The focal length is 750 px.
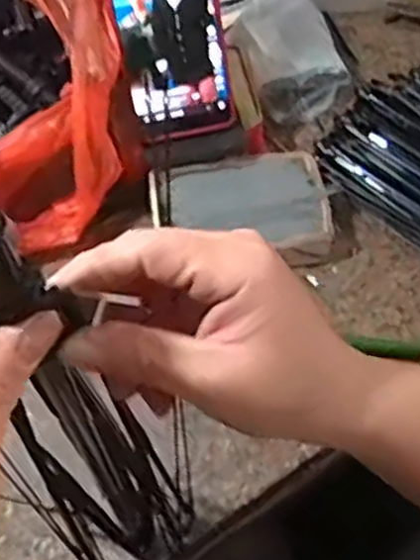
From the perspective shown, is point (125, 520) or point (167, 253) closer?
point (167, 253)

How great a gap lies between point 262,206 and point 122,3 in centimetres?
18.2

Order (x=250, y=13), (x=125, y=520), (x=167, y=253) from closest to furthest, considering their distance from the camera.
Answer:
(x=167, y=253) < (x=125, y=520) < (x=250, y=13)

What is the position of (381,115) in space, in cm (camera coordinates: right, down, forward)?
(14.3, -13.7, 60.5)

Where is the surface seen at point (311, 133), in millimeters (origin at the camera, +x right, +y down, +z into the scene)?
(90, -130, 649)

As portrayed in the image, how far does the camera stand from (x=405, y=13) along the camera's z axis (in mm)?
729

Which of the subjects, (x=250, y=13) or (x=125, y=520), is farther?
(x=250, y=13)

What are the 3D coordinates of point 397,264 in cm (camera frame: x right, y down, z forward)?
(14.4, -1.2, 56.9)

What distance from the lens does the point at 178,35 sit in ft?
1.758

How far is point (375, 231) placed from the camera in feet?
1.932

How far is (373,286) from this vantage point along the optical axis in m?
0.561

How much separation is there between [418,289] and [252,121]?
0.188 metres

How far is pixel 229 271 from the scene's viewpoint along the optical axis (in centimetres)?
25.7

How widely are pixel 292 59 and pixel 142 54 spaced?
0.160m

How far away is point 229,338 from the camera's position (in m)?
0.264

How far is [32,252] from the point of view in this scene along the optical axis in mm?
575

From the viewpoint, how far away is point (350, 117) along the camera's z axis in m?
0.612

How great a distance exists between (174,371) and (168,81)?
1.108ft

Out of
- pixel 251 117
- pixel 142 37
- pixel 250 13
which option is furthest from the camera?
pixel 250 13

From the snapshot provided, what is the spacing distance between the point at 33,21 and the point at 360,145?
269 millimetres

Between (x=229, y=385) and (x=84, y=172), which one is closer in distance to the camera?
(x=229, y=385)

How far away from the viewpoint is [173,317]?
291 millimetres

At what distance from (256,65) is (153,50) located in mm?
134
